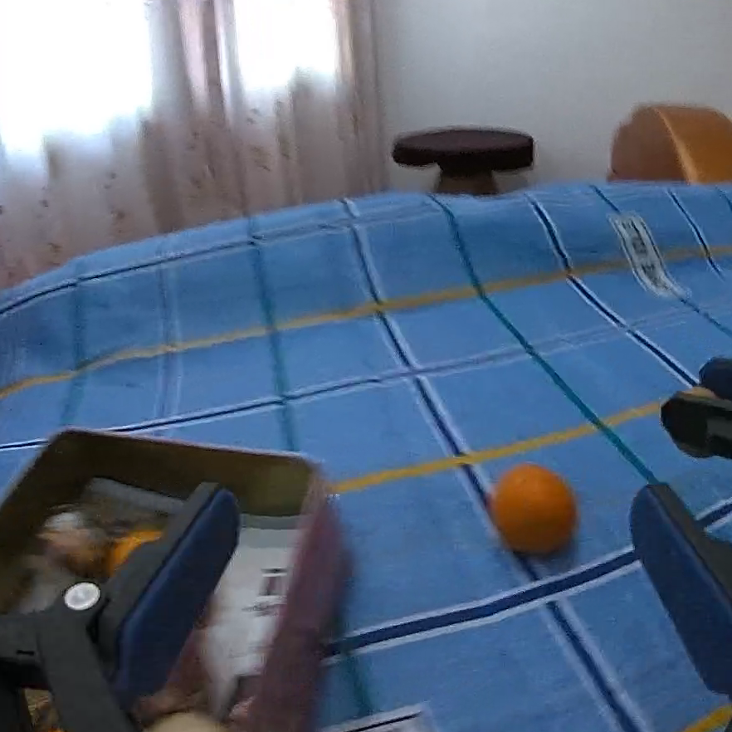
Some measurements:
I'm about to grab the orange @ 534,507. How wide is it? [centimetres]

I'd say 3.4 cm.

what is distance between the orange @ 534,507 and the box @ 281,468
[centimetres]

About 9.8 cm, straight-line.

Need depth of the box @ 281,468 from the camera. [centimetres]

Roughly 18.5 cm.

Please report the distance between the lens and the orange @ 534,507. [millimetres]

184 mm, roughly.

